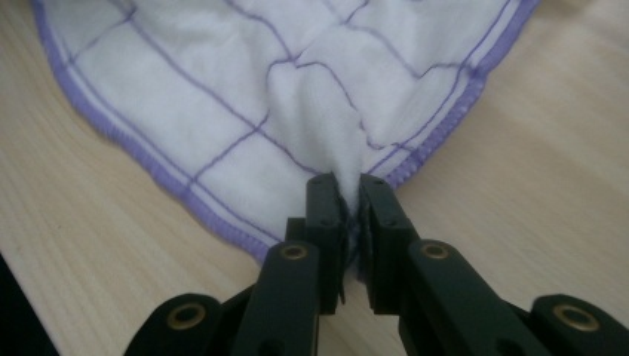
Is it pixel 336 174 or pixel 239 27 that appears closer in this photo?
pixel 336 174

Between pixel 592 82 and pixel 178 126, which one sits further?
pixel 592 82

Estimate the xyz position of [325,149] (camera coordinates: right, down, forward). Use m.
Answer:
(0.004, -0.009, 0.103)

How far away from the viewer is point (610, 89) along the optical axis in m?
0.15

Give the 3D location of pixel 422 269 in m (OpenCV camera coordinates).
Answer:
(0.021, 0.018, 0.063)

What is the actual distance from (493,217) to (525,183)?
0.071ft

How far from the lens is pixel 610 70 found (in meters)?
0.15

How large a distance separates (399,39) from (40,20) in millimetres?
185

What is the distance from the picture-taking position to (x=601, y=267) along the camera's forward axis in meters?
0.12

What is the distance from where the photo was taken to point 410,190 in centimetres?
12.2

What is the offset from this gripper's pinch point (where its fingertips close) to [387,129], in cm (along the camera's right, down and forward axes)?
(1.8, -2.4, 0.4)

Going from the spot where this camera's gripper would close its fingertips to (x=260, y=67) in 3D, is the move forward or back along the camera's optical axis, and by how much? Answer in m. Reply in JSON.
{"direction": "forward", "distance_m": 0.028}

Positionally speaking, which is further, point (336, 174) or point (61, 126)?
point (61, 126)

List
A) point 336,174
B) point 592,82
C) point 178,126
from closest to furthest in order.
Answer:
point 336,174 < point 178,126 < point 592,82

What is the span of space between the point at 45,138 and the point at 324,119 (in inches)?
5.12

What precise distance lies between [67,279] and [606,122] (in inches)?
9.04

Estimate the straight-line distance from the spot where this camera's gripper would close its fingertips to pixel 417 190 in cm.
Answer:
3.3

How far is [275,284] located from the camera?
59 millimetres

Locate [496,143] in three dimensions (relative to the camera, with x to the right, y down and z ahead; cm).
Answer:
(7.8, -1.5, 13.7)

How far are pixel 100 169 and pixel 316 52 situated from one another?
0.11 meters

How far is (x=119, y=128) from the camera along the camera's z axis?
0.431ft

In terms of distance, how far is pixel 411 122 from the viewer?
0.382ft

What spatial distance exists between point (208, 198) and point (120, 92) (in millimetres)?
73

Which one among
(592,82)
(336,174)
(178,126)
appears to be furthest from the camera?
(592,82)

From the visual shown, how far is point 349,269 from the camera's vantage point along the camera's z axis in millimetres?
90

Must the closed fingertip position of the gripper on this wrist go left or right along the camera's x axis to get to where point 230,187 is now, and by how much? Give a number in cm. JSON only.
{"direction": "left", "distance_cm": 3.8}

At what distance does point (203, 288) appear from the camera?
11.8cm
